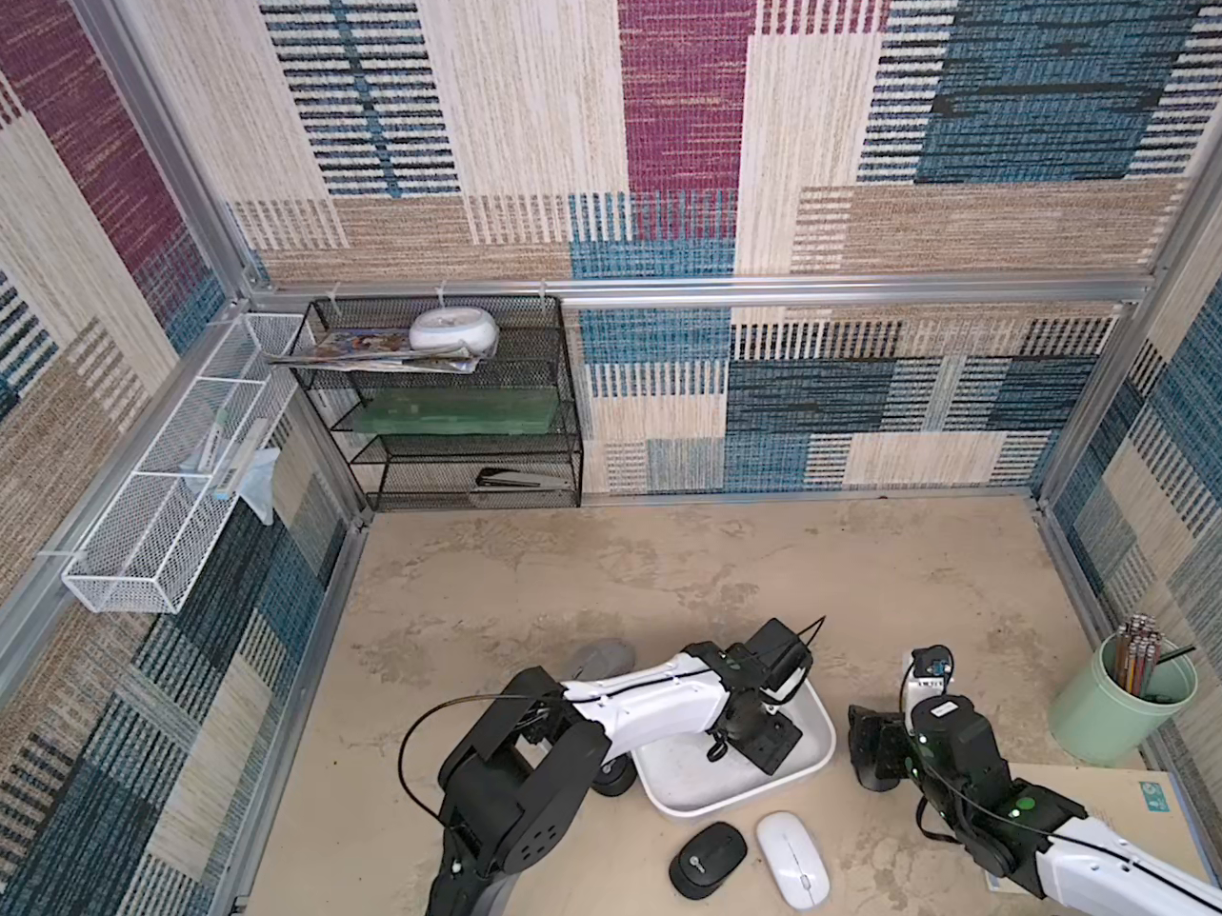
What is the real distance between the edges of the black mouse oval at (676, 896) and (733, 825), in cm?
10.2
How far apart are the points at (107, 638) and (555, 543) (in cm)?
59.3
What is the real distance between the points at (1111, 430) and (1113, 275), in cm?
23.7
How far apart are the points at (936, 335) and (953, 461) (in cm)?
25.7
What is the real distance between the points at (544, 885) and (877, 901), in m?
0.386
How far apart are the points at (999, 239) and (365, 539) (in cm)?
103.8
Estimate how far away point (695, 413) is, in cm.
114.5
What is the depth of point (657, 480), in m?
1.241
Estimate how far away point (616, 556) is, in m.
1.155
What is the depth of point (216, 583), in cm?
89.7
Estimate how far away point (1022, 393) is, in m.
1.125
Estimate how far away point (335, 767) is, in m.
0.940
